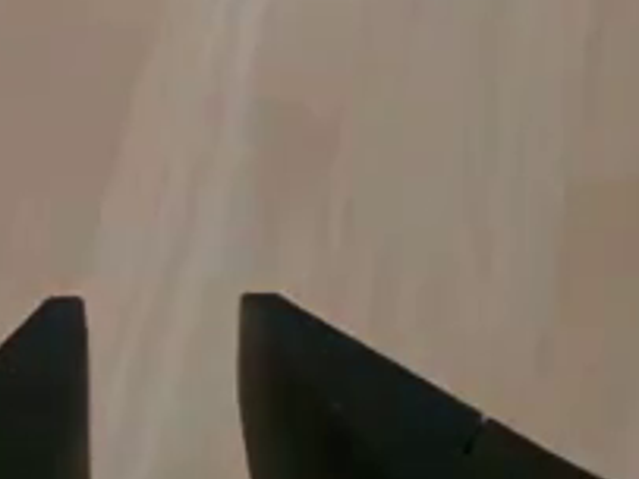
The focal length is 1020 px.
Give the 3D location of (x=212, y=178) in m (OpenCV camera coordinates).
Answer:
(-0.024, -0.014, 0.228)

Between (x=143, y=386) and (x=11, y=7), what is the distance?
97 millimetres

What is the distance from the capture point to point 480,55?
24.1cm

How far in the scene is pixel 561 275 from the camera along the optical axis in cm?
22.8

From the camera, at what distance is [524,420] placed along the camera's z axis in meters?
0.219

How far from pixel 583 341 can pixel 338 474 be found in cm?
15.2

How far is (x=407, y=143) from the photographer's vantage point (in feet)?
0.767

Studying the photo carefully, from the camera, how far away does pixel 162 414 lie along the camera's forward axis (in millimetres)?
213

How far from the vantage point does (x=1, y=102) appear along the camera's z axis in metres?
0.229

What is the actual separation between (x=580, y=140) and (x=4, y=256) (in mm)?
127

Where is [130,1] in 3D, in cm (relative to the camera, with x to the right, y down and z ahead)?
(-4.5, -5.7, 23.9)

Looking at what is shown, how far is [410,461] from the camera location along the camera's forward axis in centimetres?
7.3

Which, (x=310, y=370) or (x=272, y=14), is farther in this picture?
(x=272, y=14)

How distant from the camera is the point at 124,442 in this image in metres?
0.210

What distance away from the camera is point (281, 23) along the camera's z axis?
9.45 inches

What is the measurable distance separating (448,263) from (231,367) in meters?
0.050

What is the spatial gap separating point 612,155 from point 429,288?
49 millimetres

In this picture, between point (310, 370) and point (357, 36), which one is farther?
point (357, 36)

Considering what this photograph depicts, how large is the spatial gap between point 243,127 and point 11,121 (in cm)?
5.4

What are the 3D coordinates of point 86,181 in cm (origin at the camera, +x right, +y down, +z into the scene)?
(-5.2, -1.3, 22.5)
